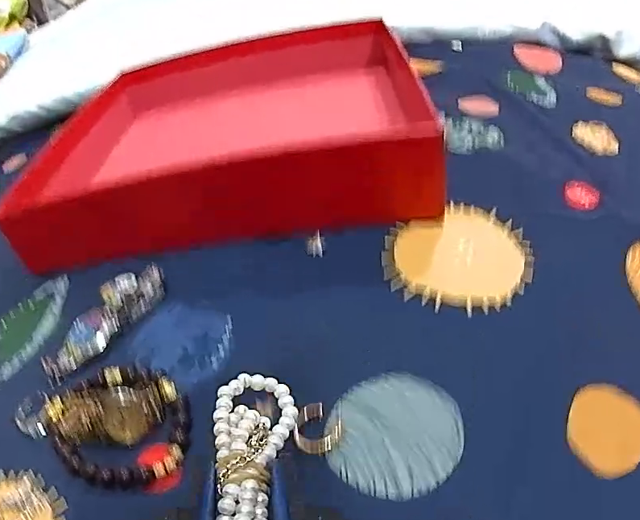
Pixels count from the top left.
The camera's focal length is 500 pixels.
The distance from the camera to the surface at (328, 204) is 9.5 in.
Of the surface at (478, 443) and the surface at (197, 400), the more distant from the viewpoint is the surface at (197, 400).
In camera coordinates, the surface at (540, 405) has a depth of 6.5 in.
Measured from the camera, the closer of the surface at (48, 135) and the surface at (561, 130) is the surface at (561, 130).
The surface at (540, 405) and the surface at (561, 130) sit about 8.8 in from each other.
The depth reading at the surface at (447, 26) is 17.1 in.
